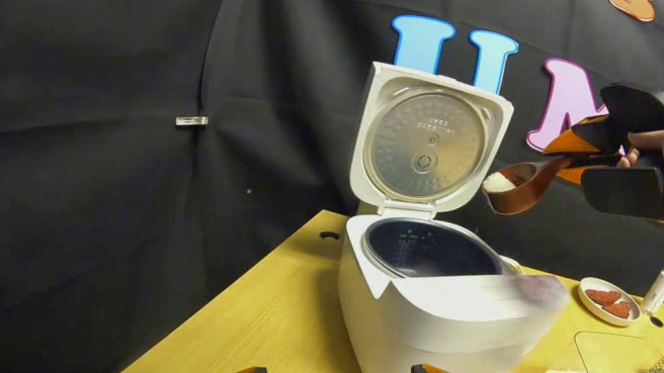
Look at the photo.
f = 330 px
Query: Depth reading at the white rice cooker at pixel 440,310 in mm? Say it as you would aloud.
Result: Two hundred fifty millimetres
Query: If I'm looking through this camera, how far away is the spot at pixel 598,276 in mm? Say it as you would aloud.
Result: Seven hundred twenty-eight millimetres
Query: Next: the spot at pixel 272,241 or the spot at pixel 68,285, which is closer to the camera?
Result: The spot at pixel 68,285
